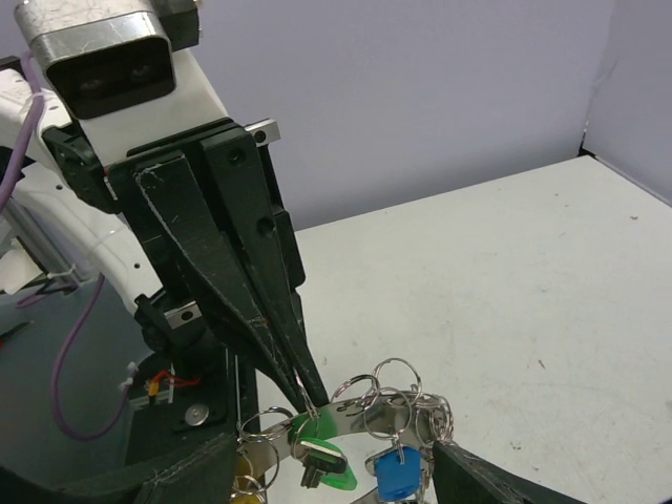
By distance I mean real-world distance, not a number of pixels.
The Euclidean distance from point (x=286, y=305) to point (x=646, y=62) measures 77.8 centimeters.
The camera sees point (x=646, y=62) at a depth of 65.2 centimeters.
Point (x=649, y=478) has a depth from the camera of 37.9 centimeters.
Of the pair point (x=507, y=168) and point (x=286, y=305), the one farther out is point (x=507, y=168).
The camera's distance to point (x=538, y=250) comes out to 62.1 centimeters.
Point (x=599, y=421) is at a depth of 42.2 centimeters.
